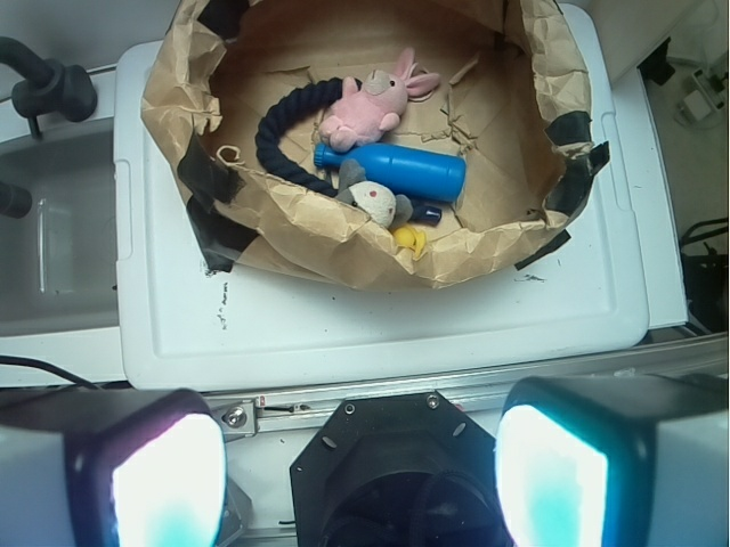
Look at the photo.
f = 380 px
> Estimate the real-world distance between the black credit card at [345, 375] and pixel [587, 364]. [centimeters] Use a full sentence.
I can't see the black credit card here.
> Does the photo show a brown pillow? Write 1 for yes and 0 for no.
0
